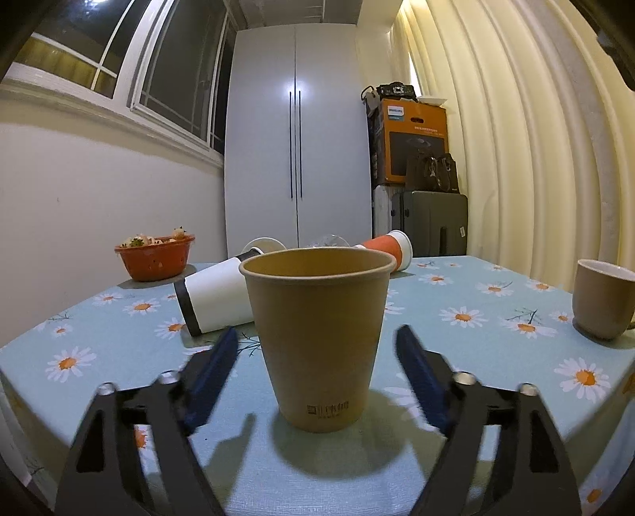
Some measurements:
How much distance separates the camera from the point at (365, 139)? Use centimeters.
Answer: 151.9 centimeters
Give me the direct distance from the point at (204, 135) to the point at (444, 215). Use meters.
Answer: 1.486 meters
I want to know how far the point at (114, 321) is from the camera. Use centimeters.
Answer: 22.0 centimeters
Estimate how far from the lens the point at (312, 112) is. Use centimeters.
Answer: 146.9 centimeters
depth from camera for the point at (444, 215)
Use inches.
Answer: 43.8 inches
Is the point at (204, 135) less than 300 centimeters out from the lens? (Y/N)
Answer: Y
